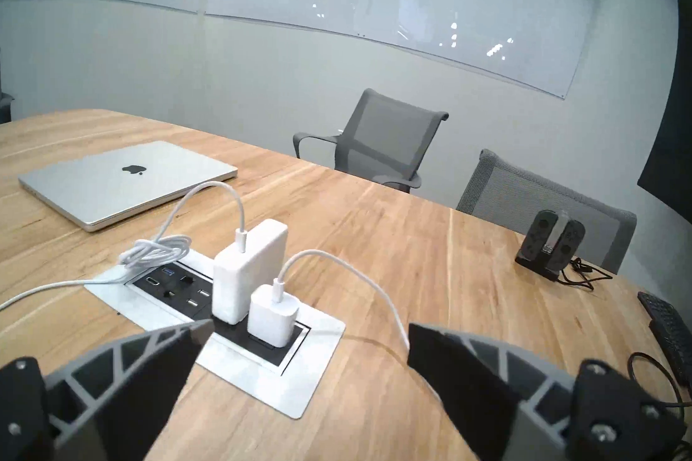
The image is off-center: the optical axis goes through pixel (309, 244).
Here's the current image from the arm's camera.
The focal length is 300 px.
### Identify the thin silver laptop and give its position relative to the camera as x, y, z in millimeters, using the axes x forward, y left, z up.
(420, 308, 77)

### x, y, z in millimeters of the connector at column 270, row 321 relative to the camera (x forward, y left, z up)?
(266, 34, -70)

